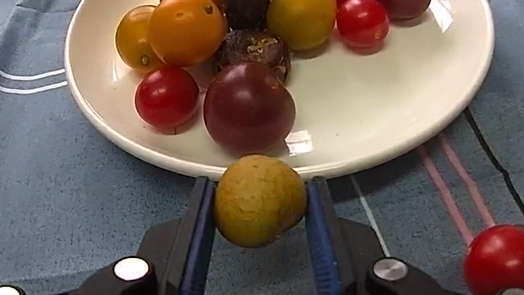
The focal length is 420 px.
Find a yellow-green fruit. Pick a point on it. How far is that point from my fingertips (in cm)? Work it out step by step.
Where the fingertips would meet: at (258, 196), depth ~ 13.1 cm
Yellow-green fruit: at (258, 193), depth ~ 10.7 cm
Forward = object depth - fingertip depth = 10.7 - 13.1 = -2.4 cm
Right of the fingertips ~ 0.0 cm
Down from the fingertips ~ -0.7 cm
Straight-line distance = sqrt(forward**2 + right**2 + down**2) = sqrt((-2.4)**2 + 0.0**2 + (-0.7)**2) = 2.5 cm
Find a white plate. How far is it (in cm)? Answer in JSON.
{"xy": [365, 110], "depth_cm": 21.1}
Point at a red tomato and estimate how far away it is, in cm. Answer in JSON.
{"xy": [503, 258], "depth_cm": 10.9}
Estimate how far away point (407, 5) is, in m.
0.238
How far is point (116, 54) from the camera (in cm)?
25.2
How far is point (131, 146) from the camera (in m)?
0.173
